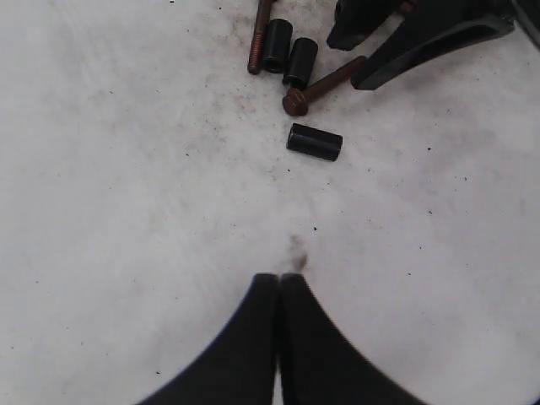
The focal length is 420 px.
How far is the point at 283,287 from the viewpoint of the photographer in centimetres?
10.3

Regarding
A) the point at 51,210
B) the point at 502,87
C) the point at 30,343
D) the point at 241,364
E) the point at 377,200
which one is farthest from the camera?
the point at 502,87

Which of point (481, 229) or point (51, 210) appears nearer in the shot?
point (51, 210)

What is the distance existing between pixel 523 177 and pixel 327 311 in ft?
0.562

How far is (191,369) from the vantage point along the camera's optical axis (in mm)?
70

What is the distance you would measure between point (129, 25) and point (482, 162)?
26.5 centimetres

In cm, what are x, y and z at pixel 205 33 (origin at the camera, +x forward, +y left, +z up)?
(30.0, 4.7, 10.8)

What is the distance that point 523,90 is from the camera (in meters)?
0.321

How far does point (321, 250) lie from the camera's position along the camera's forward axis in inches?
10.20

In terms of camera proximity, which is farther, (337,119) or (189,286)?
(337,119)

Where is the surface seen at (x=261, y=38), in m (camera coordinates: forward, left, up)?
(0.293, 0.007, 0.103)

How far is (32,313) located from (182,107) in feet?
0.488

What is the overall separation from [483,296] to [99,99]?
0.275 meters

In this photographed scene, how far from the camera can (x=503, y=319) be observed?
26.0 cm

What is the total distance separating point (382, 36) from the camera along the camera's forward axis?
320 mm

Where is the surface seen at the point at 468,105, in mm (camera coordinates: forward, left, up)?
(309, -146, 58)

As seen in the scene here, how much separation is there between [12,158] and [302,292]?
0.227m

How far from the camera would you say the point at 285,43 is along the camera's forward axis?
28.9cm

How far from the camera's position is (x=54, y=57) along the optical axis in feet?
0.911

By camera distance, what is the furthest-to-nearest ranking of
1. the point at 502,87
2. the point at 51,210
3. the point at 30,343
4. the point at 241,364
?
the point at 502,87 > the point at 51,210 > the point at 30,343 > the point at 241,364

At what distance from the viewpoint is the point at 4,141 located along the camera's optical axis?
0.255m

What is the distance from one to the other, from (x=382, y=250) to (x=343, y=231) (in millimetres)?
27

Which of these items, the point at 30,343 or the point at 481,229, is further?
the point at 481,229
